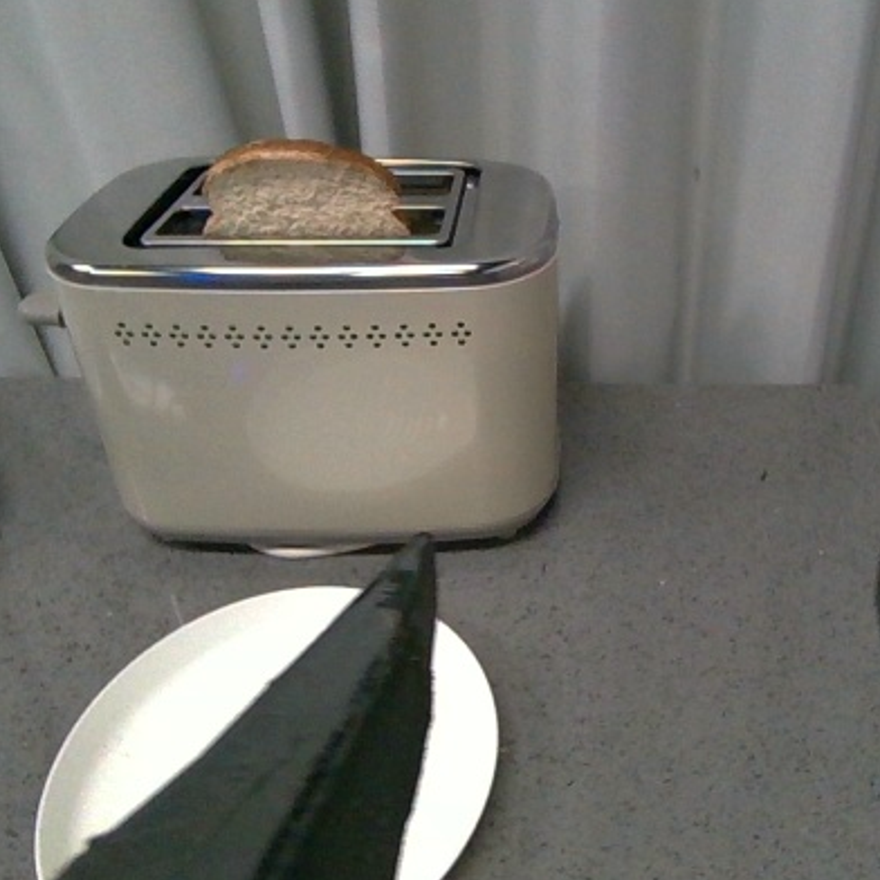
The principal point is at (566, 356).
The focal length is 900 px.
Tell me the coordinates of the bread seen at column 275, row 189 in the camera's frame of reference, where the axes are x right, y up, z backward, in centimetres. (-13.9, 7.9, -42.3)
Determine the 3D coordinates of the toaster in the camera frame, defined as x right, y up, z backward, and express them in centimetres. (-13.2, -1.7, -44.1)
